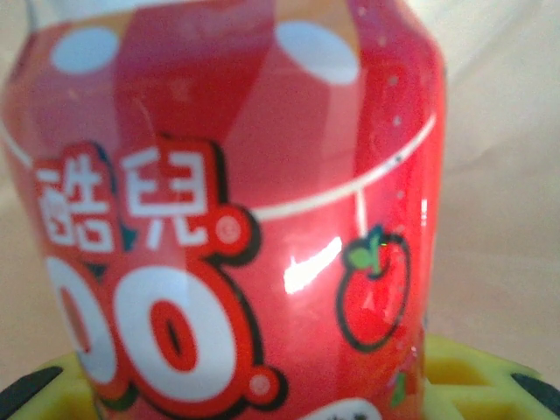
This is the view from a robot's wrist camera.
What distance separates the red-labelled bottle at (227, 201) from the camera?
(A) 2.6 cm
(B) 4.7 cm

(B)

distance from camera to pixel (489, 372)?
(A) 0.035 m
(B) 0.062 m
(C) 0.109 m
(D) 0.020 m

(B)

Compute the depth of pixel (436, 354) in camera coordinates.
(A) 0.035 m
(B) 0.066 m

(B)

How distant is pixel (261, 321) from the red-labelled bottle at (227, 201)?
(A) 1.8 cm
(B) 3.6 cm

(A)

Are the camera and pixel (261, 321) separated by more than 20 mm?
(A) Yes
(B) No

(A)

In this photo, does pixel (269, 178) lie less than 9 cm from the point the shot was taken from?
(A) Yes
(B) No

(A)

